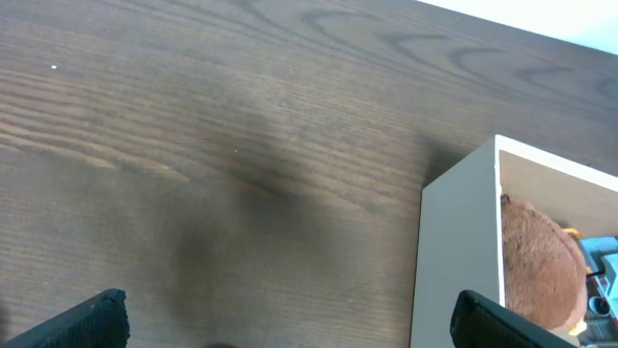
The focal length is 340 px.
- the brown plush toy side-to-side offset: right by 19 cm
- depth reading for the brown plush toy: 25 cm
